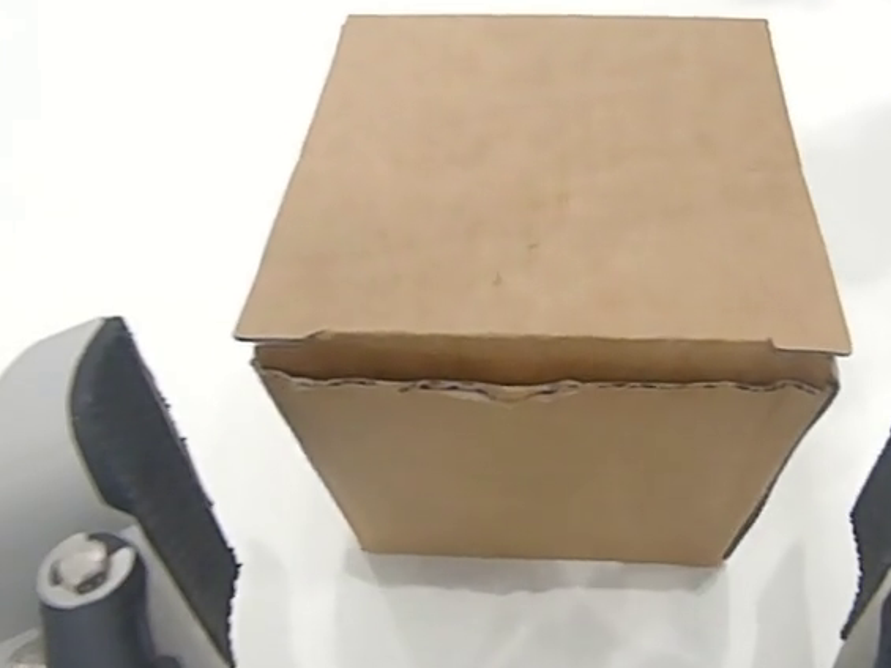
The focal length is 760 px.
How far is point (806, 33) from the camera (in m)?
0.266
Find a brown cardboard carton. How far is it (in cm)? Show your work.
Pixel: (546, 314)
Edges: (255, 285), (837, 294)
Span in pixels = √((837 − 255)² + (294 − 285)²) = 582 px
True span ≈ 7.7 cm
Distance = focal length × true span / span in pixels = 760 × 7.7 / 582 = 10.1 cm
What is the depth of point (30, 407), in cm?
8.3
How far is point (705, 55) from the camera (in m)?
0.135
